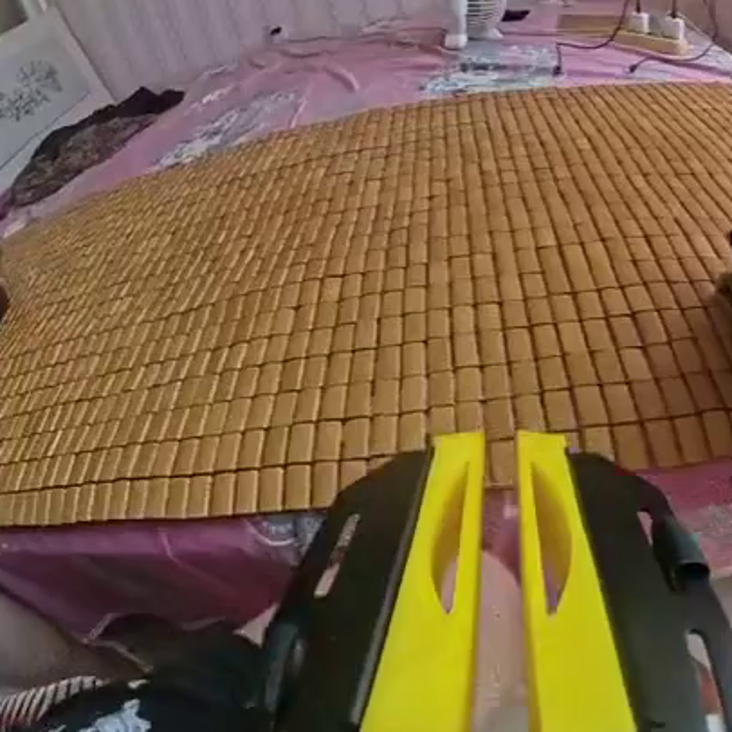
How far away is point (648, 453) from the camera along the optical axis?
1.106 feet

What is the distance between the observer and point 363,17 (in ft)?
5.956

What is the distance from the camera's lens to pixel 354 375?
482mm

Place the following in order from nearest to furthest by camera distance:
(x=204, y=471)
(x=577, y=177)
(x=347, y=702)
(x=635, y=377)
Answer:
(x=347, y=702), (x=635, y=377), (x=204, y=471), (x=577, y=177)

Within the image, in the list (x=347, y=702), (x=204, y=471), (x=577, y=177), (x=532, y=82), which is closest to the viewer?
(x=347, y=702)

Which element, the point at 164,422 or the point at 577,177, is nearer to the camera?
the point at 164,422

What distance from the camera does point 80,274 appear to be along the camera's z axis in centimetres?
86.7

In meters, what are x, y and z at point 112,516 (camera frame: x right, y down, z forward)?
(-0.256, 0.136, 0.465)

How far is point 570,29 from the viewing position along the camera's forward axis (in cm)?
121.2

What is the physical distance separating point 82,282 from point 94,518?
52.5 cm

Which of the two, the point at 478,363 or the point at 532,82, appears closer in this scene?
the point at 478,363

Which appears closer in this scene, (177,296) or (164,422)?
(164,422)

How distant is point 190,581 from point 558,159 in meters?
0.712

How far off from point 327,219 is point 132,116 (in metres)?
1.314

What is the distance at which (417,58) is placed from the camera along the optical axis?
3.990 ft

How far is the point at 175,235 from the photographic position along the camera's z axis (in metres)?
0.837

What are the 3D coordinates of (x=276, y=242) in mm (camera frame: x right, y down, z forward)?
(-127, -170, 703)

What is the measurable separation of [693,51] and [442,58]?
62.6 centimetres

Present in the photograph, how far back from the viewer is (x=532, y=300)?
0.483 meters

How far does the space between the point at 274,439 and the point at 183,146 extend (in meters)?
1.037

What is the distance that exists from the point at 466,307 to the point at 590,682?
18.28 inches

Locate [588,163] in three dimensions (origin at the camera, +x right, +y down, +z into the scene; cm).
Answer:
(30.1, -30.0, 64.8)

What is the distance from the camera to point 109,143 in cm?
142.1
